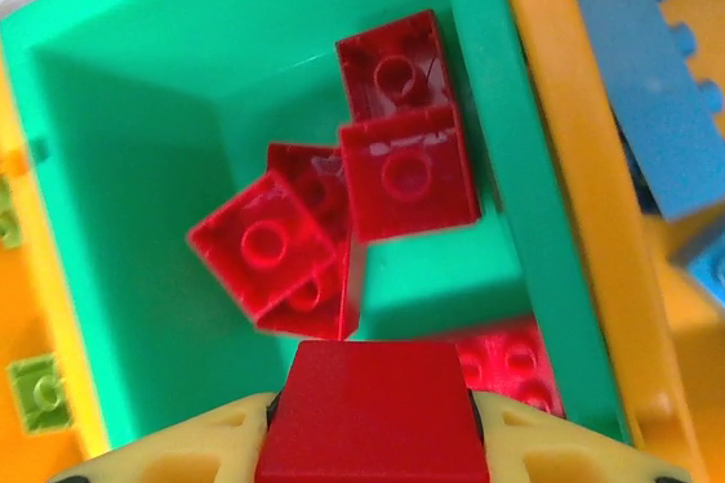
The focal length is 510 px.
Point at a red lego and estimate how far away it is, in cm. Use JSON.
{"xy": [372, 451], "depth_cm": 6.8}
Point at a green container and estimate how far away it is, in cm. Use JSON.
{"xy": [159, 71], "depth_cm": 15.7}
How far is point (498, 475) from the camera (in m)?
0.063
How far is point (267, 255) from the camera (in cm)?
15.1
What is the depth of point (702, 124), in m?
0.127
